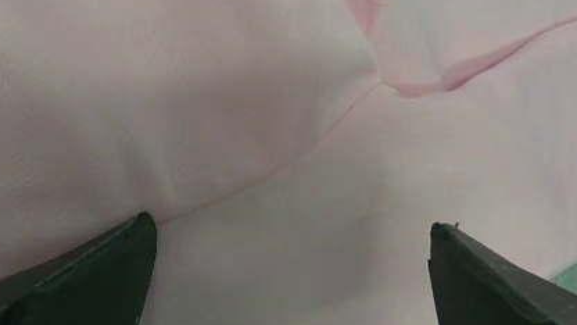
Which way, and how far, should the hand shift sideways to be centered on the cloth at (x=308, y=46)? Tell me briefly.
Looks like 0.5 centimeters to the right.
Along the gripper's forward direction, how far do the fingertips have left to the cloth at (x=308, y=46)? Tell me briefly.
Roughly 5.0 centimeters.
